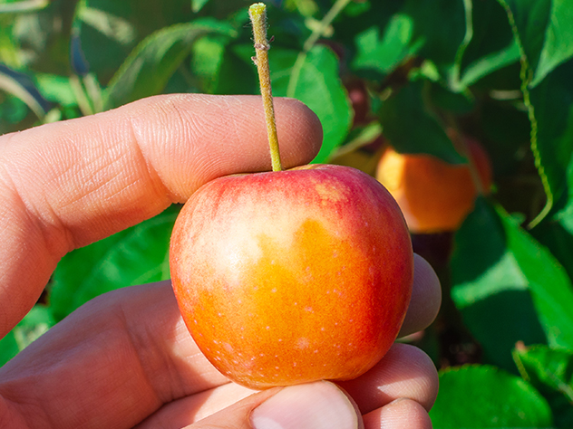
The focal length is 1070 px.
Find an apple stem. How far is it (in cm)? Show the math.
Pixel: (266, 78)
Edge pixels: (255, 4), (276, 170)
Size in pixels = sqrt((276 - 255)**2 + (170 - 4)**2) = 167 px
True size ~ 2.9 cm
Distance = focal length * true size / size in pixels = 1070 * 2.9 / 167 = 18.6 cm
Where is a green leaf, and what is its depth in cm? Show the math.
Pixel: (514, 288)
Edge pixels: (461, 226), (567, 349)
Size in pixels = sqrt((567 - 461)**2 + (349 - 226)**2) = 162 px
True size ~ 3.6 cm
Distance = focal length * true size / size in pixels = 1070 * 3.6 / 162 = 23.8 cm
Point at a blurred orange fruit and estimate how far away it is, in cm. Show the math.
Pixel: (433, 186)
Edge pixels: (376, 178), (490, 187)
Size in pixels = sqrt((490 - 376)**2 + (187 - 178)**2) = 114 px
True size ~ 2.7 cm
Distance = focal length * true size / size in pixels = 1070 * 2.7 / 114 = 25.3 cm
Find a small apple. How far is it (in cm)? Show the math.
Pixel: (292, 268)
Edge pixels: (251, 7), (341, 379)
Size in pixels = sqrt((341 - 251)**2 + (379 - 7)**2) = 383 px
True size ~ 6.3 cm
Distance = focal length * true size / size in pixels = 1070 * 6.3 / 383 = 17.6 cm
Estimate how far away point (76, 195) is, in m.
0.209
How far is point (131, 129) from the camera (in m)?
0.210
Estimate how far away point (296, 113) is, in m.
0.205
